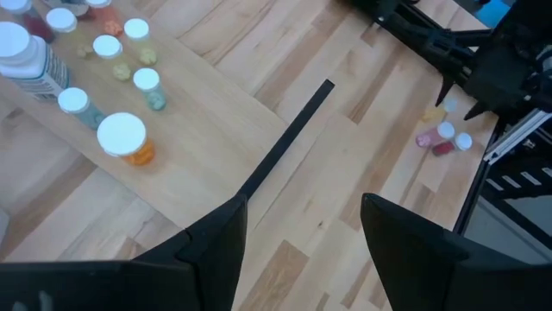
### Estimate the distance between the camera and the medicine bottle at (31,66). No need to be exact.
Depth: 28 centimetres.

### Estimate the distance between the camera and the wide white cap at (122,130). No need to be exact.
Depth: 28 centimetres.

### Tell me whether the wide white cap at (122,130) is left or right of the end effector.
Pretty sure it's left.

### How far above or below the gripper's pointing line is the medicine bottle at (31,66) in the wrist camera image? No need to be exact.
Looks like 5 centimetres up.

